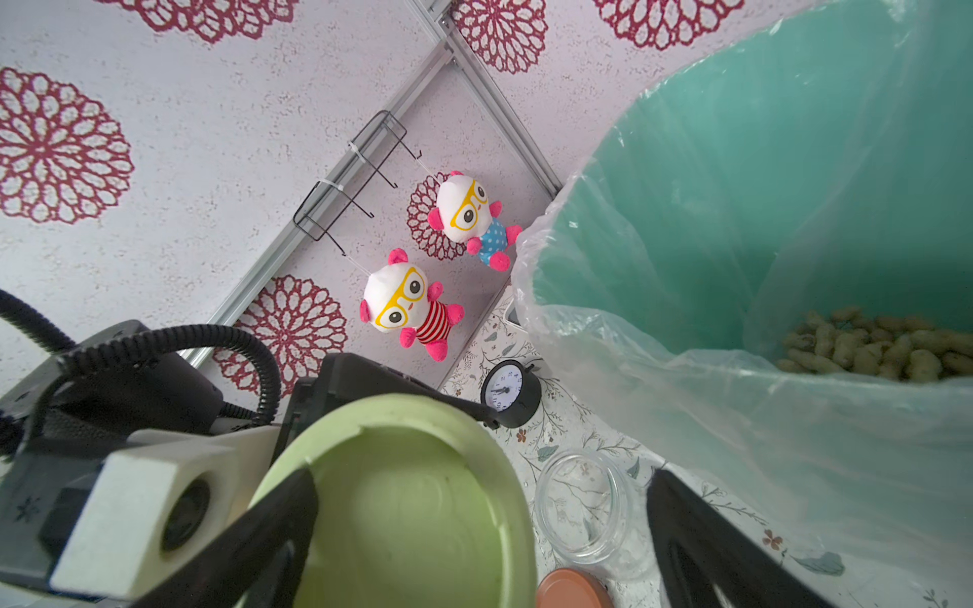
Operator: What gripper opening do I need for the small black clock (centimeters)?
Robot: 9.1
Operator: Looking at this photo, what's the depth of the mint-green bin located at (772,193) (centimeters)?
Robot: 25.7
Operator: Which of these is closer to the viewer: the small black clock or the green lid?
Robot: green lid
